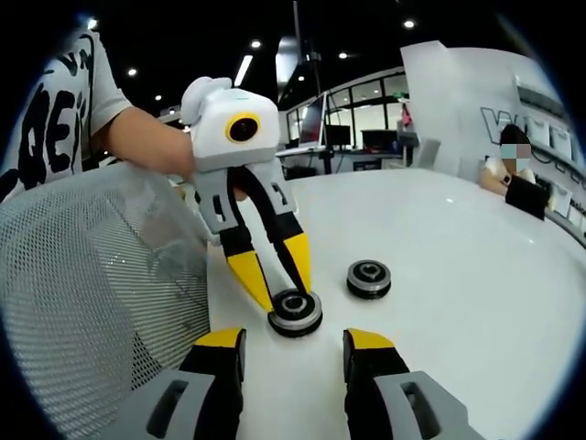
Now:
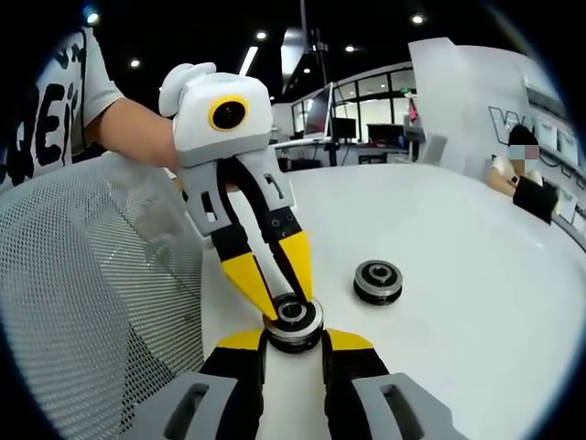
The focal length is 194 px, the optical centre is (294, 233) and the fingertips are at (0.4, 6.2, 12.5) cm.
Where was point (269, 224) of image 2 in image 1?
[275, 226]
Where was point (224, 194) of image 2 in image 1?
[233, 199]
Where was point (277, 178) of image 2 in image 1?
[282, 186]
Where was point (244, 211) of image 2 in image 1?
[250, 214]
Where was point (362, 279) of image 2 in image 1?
[353, 276]
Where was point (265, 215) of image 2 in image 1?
[272, 218]
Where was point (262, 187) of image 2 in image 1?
[269, 194]
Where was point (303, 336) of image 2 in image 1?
[304, 324]
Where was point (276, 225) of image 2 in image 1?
[281, 227]
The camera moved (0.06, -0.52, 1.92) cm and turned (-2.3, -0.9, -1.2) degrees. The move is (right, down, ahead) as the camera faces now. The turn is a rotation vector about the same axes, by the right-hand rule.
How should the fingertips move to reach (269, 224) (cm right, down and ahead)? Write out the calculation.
Same point in image 1: (275, 226)
Lens distortion: small
Corrected for the turn = (275, 226) rotated by (2.3, 0.9, 1.2) degrees = (278, 218)
Parallax in x = 278 − 269 = 9 px, too small to triangulate
Estimated depth ≈ 13.2 cm
Right of the camera = (x − centre x) × depth ÷ focal length = (269 − 294) × 13.2 ÷ 194 = -1.7 cm
Down from the camera = (y − centre y) × depth ÷ focal length = (224 − 233) × 13.2 ÷ 194 = -0.6 cm
From the fingertips = (right, down, depth) − fingertips = (-1.7, -0.6, 13.2) − (0.4, 6.2, 12.5) = (-2.1, -6.8, 0.7) cm
Between the fingers? no
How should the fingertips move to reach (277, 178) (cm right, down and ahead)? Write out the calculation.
Same point in image 1: (282, 186)
Lens distortion: small
Corrected for the turn = (282, 186) rotated by (2.3, 0.9, 1.2) degrees = (286, 177)
Parallax in x = 286 − 277 = 9 px, too small to triangulate
Estimated depth ≈ 14.2 cm
Right of the camera ≈ -1.3 cm
Down from the camera ≈ -4.2 cm
From the fingertips = (right, down, depth) − fingertips = (-1.3, -4.2, 14.2) − (0.4, 6.2, 12.5) = (-1.7, -10.4, 1.7) cm
Between the fingers? no
